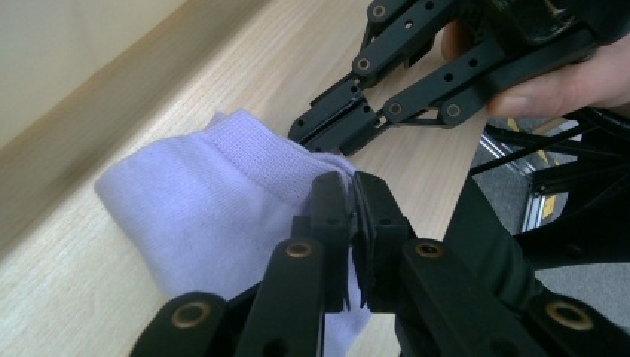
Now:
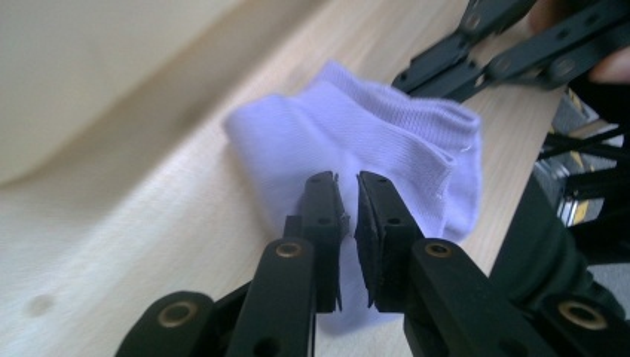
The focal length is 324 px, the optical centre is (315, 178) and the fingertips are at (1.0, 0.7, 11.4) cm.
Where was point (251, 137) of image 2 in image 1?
[130, 196]
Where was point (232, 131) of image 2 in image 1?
[106, 192]
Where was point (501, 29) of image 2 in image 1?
[407, 62]
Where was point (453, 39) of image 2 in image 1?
[348, 83]
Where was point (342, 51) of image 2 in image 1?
[244, 95]
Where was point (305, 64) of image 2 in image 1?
[201, 113]
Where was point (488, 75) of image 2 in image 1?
[386, 116]
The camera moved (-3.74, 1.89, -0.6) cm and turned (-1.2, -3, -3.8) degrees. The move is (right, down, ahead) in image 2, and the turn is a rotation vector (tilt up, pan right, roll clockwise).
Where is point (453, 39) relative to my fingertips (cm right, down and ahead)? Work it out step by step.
Same point in image 1: (348, 83)
Lens distortion: small
Without the rotation = (348, 83) rotated by (1.2, 3, 3.8) degrees = (372, 78)
Disparity in x = 372 - 453 = -81 px
Pixels from centre = 372 - 315 = 57 px
Depth = (focal length × move right - pixels from centre × move ahead) / disparity = (324 × (-3.74) - 57 × (-0.6)) / (-81) = (-1211.76 - (-34.2)) / (-81) = -1177.56 / (-81) = 14.5 cm
Right of the camera = (x - centre x) × depth / focal length = (453 - 315) × 14.5 / 324 = 6.2 cm
Down from the camera = (y - centre y) × depth / focal length = (39 - 178) × 14.5 / 324 = -6.2 cm
From the fingertips = (right, down, depth) - fingertips = (6.2, -6.2, 14.5) - (1.0, 0.7, 11.4) = (5.2, -6.9, 3.1) cm
Between the fingers? no
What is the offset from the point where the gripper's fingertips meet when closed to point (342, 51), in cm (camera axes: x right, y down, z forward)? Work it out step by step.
Same point in image 1: (244, 95)
Lens distortion: small
Without the rotation = (244, 95) rotated by (1.2, 3, 3.8) degrees = (267, 85)
Disparity in x = 267 - 342 = -75 px
Pixels from centre = 267 - 315 = -48 px
Depth = (focal length × move right - pixels from centre × move ahead) / disparity = (324 × (-3.74) - (-48) × (-0.6)) / (-75) = (-1211.76 - 28.8) / (-75) = -1240.56 / (-75) = 16.5 cm
Right of the camera = (x - centre x) × depth / focal length = (342 - 315) × 16.5 / 324 = 1.4 cm
Down from the camera = (y - centre y) × depth / focal length = (51 - 178) × 16.5 / 324 = -6.5 cm
From the fingertips = (right, down, depth) - fingertips = (1.4, -6.5, 16.5) - (1.0, 0.7, 11.4) = (0.4, -7.2, 5.1) cm
Between the fingers? no
